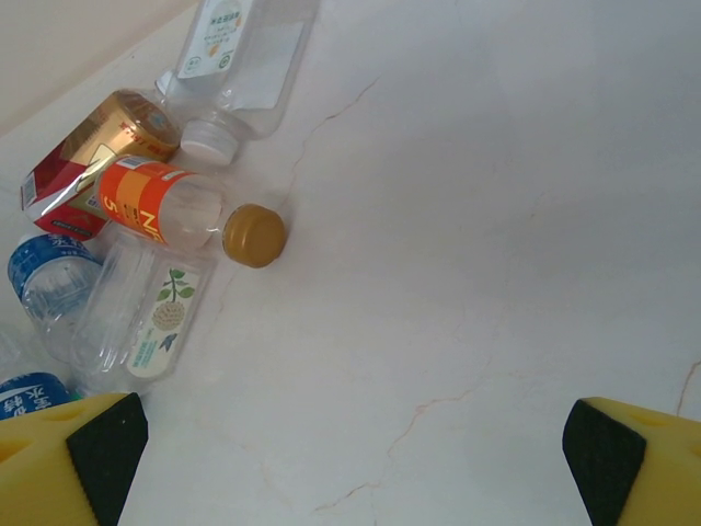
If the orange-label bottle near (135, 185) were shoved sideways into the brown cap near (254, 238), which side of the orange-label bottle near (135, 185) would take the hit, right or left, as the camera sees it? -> right
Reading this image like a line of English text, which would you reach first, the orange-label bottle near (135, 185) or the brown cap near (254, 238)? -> the orange-label bottle
